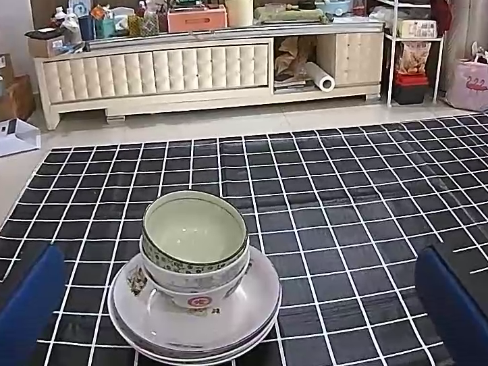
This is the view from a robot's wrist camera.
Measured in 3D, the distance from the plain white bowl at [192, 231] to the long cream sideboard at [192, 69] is 1584 mm.
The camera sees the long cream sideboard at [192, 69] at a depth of 1941 mm.
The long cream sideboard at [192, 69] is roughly 377 mm across.
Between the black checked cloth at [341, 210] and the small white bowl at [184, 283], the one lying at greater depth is the black checked cloth.
